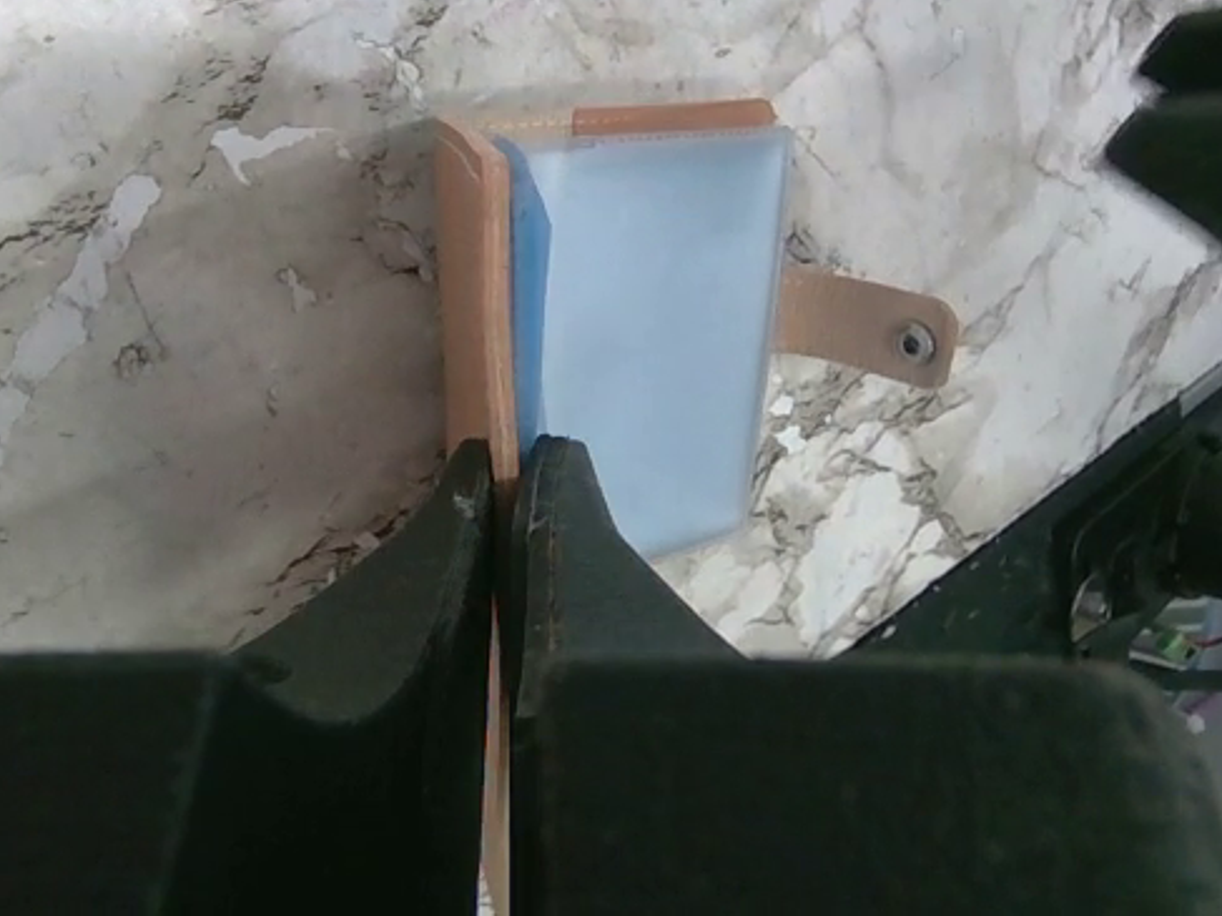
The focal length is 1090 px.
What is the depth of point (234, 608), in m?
0.189
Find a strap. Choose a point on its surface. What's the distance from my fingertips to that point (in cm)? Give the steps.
Where the fingertips would meet: pixel (517, 463), depth ≈ 14.9 cm
Strap: pixel (859, 324), depth ≈ 23.8 cm
Ahead = object depth - fingertip depth = 23.8 - 14.9 = 8.9 cm
Right of the fingertips ≈ 7.0 cm
Down from the fingertips ≈ -1.9 cm
Distance = √(ahead² + right² + down²) = √(8.9² + 7.0² + (-1.9)²) = 11.5 cm
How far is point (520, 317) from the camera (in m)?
0.141
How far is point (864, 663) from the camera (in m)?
0.033
